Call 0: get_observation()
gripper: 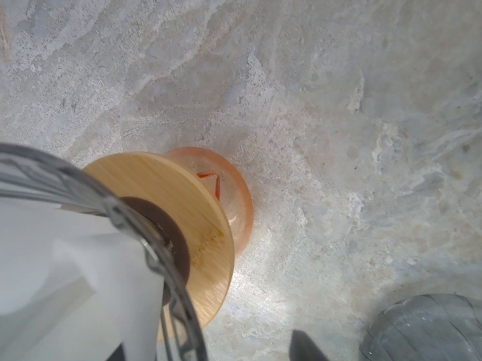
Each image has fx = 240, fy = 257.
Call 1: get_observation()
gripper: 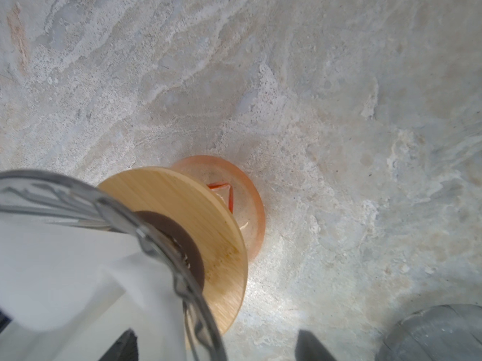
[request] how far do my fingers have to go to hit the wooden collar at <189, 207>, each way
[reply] Travel 1.2 cm left, 3.4 cm up and 4.3 cm forward.
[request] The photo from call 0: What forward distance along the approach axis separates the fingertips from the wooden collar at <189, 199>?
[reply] Around 4.2 cm forward.
